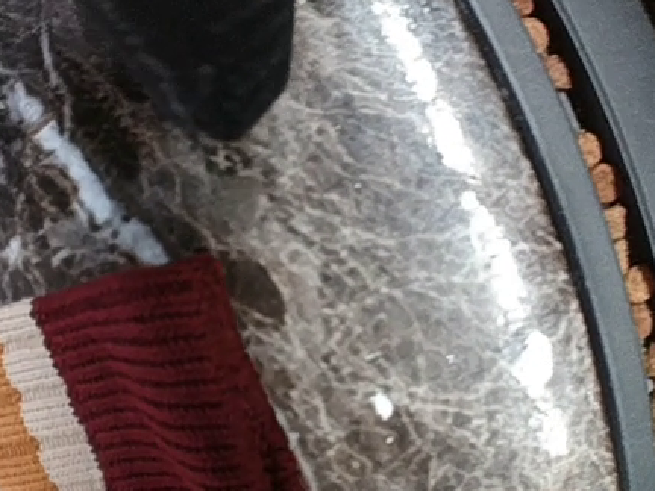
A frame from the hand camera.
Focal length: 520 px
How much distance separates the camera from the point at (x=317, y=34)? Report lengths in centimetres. ~8.9 cm
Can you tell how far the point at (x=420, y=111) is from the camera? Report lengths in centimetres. ~9.0 cm
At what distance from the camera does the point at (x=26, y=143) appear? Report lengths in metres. ~0.091 m
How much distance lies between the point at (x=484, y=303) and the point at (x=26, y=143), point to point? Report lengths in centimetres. ~9.3 cm
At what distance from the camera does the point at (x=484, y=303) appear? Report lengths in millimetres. ~91 mm
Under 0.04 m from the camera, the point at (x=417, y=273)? no
